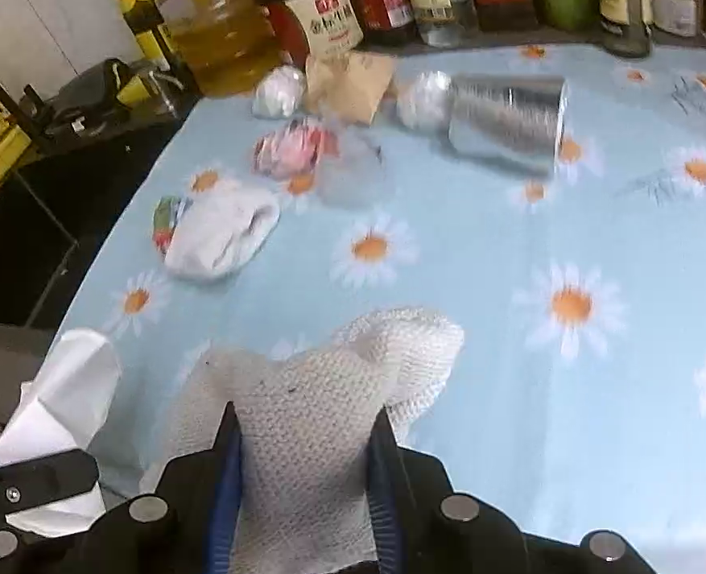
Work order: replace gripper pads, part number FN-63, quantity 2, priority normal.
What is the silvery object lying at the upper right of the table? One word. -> Can
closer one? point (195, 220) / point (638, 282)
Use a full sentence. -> Of point (195, 220) and point (638, 282), the one in front from the camera's view is point (638, 282).
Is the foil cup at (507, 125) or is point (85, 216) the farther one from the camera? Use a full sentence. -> In terms of distance to the camera, between the foil cup at (507, 125) and point (85, 216) the larger belongs to point (85, 216).
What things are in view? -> Bottles, a silvery can, crumpled wrappers, white cloth, gripper jaws, tablecloth
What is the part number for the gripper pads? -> The part number for the gripper pads is FN-63.
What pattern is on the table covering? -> White daisies with orange centres
